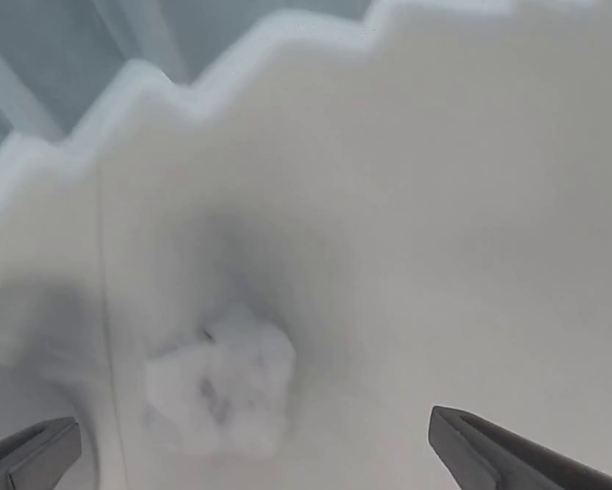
The spot at pixel x=184, y=131 is at a depth of 40 cm.
Relative to the camera, the spot at pixel x=25, y=249 sits at a depth of 35 cm.
The spot at pixel x=416, y=300 and the spot at pixel x=263, y=125 sit about 23 cm from each other.
Measured from the camera, the spot at pixel x=112, y=87 is 43 cm away.
Along the camera's viewing axis, the spot at pixel x=416, y=300 is 29 cm out.
The spot at pixel x=92, y=309 lies at roughly 32 cm from the camera.
The image puts the spot at pixel x=263, y=125 at a depth of 39 cm.
